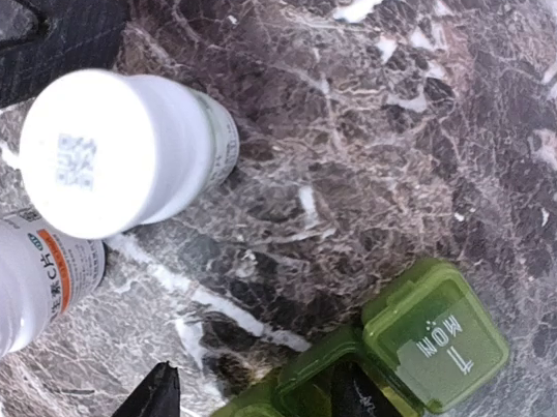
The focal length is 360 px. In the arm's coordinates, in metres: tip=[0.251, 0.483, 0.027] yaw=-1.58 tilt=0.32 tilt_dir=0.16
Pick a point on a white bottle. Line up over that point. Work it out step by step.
White bottle: pixel (7, 274)
Going straight down, the gripper lands at: (255, 380)
Gap right in the picture ≈ -0.050 m
Gap up in the picture ≈ 0.041 m
Picture right, in the arm's axes = (cos(yaw), sin(yaw)) = (cos(-1.58), sin(-1.58)) = (-0.009, -1.000)
Picture up, in the arm's axes = (-sin(yaw), cos(yaw)) = (1.000, -0.009)
Move = gap right × picture right + gap up × picture up = -0.050 × (-0.009, -1.000) + 0.041 × (1.000, -0.009) = (0.041, 0.050) m
New position = tip + move = (0.251, 0.483) + (0.041, 0.050) = (0.292, 0.533) m
Length of the move = √(0.041² + 0.050²) = 0.065 m
Already lined up (within 0.02 m)? 0.065 ≥ 0.02, so no
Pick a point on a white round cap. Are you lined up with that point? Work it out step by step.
White round cap: pixel (88, 140)
Going straight down, the gripper lands at: (255, 380)
Gap right in the picture ≈ -0.022 m
Gap up in the picture ≈ 0.066 m
Picture right, in the arm's axes = (cos(yaw), sin(yaw)) = (cos(-1.58), sin(-1.58)) = (-0.009, -1.000)
Picture up, in the arm's axes = (-sin(yaw), cos(yaw)) = (1.000, -0.009)
Move = gap right × picture right + gap up × picture up = -0.022 × (-0.009, -1.000) + 0.066 × (1.000, -0.009) = (0.066, 0.021) m
New position = tip + move = (0.251, 0.483) + (0.066, 0.021) = (0.317, 0.504) m
Length of the move = √(0.066² + 0.021²) = 0.069 m
Lined up (within 0.02 m)? 0.069 ≥ 0.02, so no
